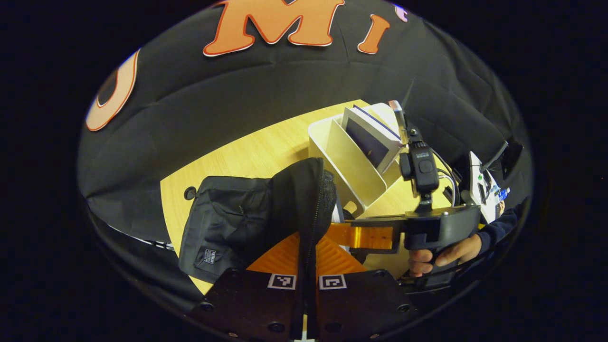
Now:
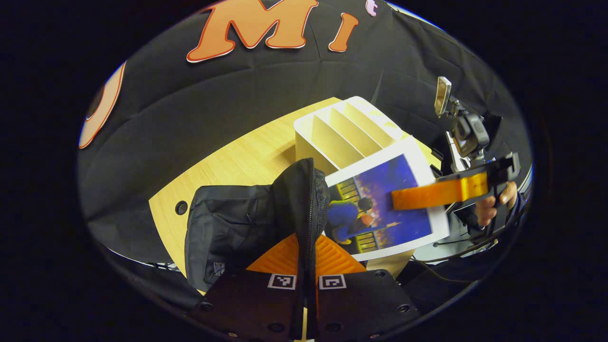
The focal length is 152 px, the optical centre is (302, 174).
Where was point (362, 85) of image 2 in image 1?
[391, 90]
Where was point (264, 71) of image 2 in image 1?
[286, 67]
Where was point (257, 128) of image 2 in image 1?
[276, 124]
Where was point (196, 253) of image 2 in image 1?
[192, 239]
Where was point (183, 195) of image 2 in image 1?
[194, 181]
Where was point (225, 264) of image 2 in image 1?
[216, 252]
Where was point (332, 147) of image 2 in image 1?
[347, 155]
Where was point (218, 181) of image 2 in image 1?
[229, 171]
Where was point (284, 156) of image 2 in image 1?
[297, 155]
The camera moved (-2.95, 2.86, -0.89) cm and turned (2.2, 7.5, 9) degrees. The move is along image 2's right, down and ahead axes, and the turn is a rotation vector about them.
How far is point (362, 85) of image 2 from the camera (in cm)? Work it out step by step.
In image 1: (391, 90)
Lens distortion: too large to triangulate
Depth by eye ≈ 81.2 cm
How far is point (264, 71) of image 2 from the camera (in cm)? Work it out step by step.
In image 1: (286, 67)
Lens distortion: too large to triangulate
Depth by eye ≈ 35.7 cm
